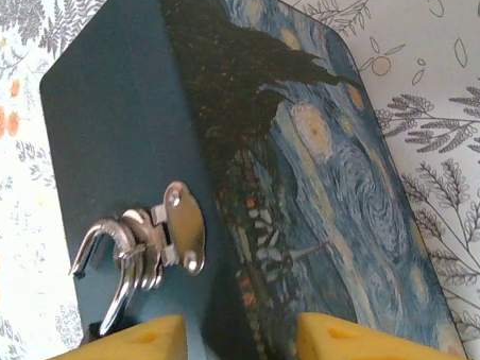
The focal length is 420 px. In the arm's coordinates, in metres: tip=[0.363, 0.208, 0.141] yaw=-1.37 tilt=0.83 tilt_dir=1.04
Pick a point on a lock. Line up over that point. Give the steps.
Lock: pixel (166, 238)
Going straight down, the gripper lands at: (242, 332)
Error right in the image ≈ -0.022 m
Error up in the image ≈ 0.021 m
Image right, in the arm's axes = (cos(yaw), sin(yaw)) = (cos(-1.37), sin(-1.37)) = (0.199, -0.980)
Image up, in the arm's axes = (-sin(yaw), cos(yaw)) = (0.980, 0.199)
Move = error right * image right + error up * image up = -0.022 * (0.199, -0.980) + 0.021 * (0.980, 0.199) = (0.016, 0.026) m
New position = tip + move = (0.363, 0.208) + (0.016, 0.026) = (0.379, 0.234) m
Length of the move = sqrt(0.016^2 + 0.026^2) = 0.031 m
Lined up already (within 0.02 m)? 0.031 >= 0.02, so no
